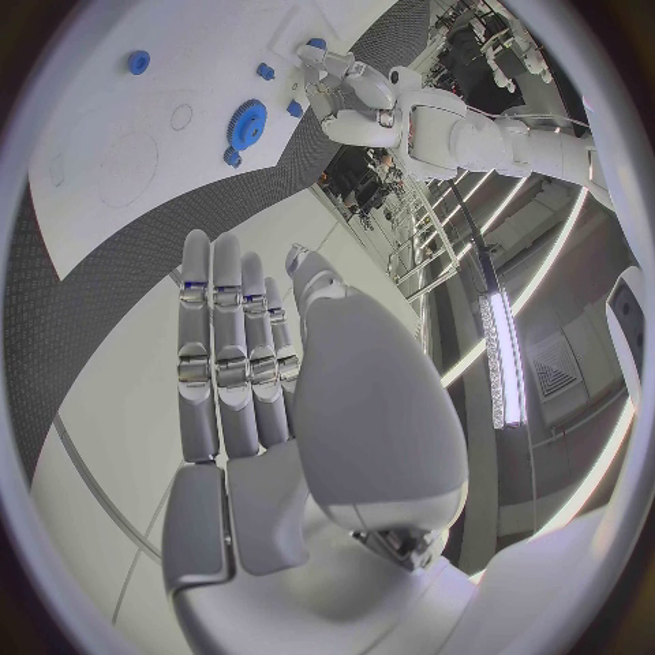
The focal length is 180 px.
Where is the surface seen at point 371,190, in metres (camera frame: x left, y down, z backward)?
(-0.535, -1.144, -1.683)

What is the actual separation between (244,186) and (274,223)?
86.4 cm

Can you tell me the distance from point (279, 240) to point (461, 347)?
2893 mm

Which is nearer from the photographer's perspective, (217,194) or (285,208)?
(217,194)

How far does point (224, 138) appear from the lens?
150 mm

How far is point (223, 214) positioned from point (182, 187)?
132 mm

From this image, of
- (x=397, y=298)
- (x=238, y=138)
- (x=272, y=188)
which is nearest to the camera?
(x=238, y=138)

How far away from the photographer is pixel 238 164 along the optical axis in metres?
0.184

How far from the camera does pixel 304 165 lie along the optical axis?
0.429 metres

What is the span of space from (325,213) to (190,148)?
3.898 feet

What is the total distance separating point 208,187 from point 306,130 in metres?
0.224

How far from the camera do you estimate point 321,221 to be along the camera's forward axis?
1.189m

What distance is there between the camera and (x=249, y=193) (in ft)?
0.987

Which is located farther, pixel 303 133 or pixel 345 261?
pixel 345 261

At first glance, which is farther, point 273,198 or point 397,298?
point 397,298

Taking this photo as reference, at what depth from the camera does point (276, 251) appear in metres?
1.075

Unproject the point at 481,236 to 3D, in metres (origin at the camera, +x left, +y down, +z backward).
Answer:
(-0.631, -0.287, -0.531)

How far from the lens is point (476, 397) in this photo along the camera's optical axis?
6.338 ft

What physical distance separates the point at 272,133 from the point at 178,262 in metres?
0.220

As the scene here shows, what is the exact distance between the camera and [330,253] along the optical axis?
1232mm

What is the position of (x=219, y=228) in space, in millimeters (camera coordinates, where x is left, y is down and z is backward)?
(187, -147, -295)

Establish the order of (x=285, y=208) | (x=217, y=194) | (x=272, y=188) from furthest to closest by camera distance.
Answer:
(x=285, y=208), (x=272, y=188), (x=217, y=194)

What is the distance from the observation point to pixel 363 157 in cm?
146.7
